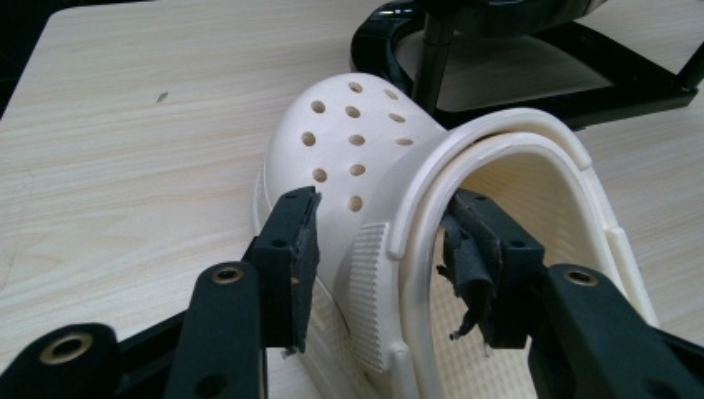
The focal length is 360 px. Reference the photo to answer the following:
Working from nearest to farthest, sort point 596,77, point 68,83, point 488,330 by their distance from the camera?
1. point 488,330
2. point 68,83
3. point 596,77

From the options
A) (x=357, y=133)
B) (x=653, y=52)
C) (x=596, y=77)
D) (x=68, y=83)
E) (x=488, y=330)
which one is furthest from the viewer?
(x=653, y=52)

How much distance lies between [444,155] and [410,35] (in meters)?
0.331

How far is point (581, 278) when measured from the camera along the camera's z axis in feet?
0.225

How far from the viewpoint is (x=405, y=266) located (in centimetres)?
8.4

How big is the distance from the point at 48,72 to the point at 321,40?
24.4 cm

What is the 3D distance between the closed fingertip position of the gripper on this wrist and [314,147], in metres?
0.063

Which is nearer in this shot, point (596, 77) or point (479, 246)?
point (479, 246)

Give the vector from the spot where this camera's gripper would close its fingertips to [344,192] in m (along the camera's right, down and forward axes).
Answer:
(-0.013, -0.010, 0.027)

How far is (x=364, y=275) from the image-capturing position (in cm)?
8.6

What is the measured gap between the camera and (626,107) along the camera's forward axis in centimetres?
28.6

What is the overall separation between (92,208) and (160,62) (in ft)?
0.576

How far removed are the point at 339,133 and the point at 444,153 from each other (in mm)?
85

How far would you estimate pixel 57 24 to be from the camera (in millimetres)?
373

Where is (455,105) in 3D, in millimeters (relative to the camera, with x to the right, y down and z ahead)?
(85, -77, 294)

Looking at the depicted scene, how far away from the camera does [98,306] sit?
172 millimetres

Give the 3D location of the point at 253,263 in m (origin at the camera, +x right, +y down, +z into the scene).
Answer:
(-0.020, 0.013, 0.073)

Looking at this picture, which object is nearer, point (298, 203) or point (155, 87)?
point (298, 203)

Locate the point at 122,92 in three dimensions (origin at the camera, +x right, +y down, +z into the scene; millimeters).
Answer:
(-188, -88, 293)

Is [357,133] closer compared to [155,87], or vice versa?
[357,133]

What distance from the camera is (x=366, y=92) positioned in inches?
7.30

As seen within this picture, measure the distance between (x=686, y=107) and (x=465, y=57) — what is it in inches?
7.52

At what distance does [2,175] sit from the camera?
0.227 meters

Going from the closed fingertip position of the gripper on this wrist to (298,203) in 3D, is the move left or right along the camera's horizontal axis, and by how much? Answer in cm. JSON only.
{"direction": "left", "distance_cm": 2.4}

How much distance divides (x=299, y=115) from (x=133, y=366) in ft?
0.431

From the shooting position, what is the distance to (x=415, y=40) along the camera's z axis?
1.209 ft

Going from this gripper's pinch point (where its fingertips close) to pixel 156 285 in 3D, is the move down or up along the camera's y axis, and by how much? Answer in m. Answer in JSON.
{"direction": "down", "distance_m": 0.035}
